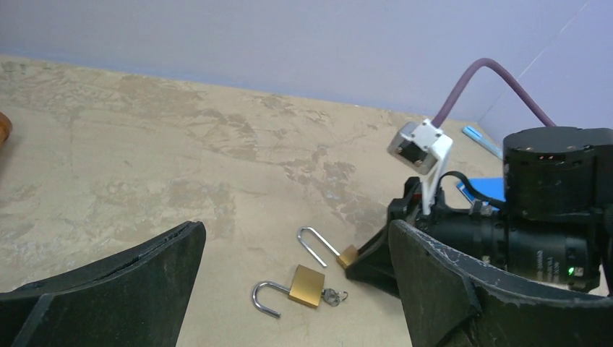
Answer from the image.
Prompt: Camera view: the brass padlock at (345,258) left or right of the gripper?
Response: Going by the photo, right.

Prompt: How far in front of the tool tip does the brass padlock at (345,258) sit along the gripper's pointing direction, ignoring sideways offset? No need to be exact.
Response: 9 centimeters forward.

